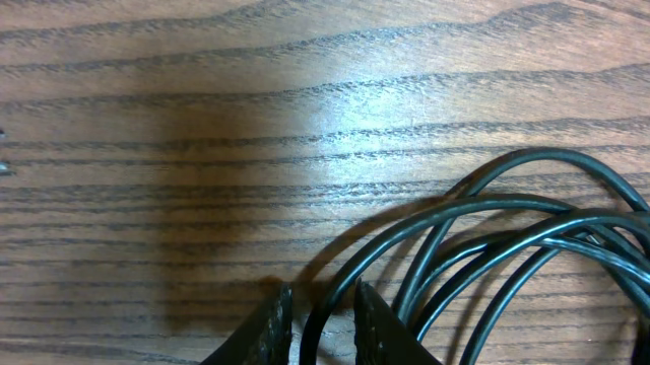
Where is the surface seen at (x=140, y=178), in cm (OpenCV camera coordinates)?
(-4.9, -0.1, 8.7)

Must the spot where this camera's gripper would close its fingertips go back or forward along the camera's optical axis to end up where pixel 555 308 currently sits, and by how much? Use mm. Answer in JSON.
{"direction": "forward", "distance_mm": 20}

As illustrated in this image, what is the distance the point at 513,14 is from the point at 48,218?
0.143m

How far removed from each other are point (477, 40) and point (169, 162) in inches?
3.77

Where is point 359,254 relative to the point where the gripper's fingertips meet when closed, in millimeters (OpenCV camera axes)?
(11, -12, 2)

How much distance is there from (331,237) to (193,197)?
41 millimetres

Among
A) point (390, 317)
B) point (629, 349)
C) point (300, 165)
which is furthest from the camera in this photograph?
point (629, 349)

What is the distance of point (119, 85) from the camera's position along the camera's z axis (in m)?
0.083

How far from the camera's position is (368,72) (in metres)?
0.094

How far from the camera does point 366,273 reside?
101 millimetres

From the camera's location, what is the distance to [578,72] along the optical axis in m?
0.105

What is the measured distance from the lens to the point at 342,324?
0.102 metres

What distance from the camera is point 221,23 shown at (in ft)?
0.281

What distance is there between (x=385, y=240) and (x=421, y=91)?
0.045 metres

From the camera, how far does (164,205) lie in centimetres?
8.9

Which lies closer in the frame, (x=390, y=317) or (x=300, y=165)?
(x=390, y=317)

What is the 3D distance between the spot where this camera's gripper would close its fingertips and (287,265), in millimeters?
14

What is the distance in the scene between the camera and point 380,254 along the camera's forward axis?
9.7 centimetres

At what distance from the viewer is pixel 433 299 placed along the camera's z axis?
10.3cm

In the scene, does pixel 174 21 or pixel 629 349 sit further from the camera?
pixel 629 349

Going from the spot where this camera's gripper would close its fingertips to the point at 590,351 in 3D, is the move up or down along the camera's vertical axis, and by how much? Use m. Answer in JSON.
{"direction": "down", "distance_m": 0.028}

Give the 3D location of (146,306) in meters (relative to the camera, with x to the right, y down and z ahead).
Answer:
(-0.050, 0.035, 0.091)

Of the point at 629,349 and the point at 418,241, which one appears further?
the point at 629,349

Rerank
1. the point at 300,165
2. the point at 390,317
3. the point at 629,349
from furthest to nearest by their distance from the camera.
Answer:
the point at 629,349, the point at 300,165, the point at 390,317

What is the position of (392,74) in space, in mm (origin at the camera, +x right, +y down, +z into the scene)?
(19, -31, 95)

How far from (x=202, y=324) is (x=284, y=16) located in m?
0.090

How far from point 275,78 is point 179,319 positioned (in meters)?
0.073
